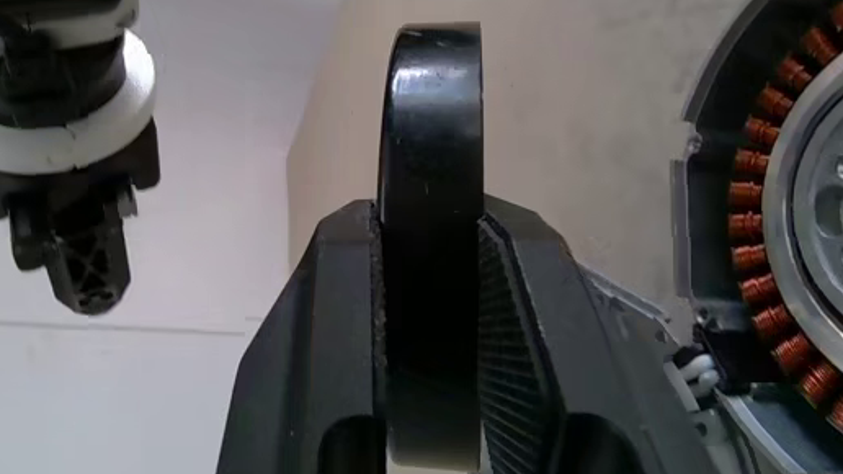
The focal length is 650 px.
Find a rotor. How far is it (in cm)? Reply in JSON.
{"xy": [430, 259], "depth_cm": 8.6}
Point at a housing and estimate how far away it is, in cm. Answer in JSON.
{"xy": [793, 259], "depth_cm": 13.2}
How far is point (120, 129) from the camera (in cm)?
21.1
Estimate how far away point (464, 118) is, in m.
0.093
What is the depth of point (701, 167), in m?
0.159
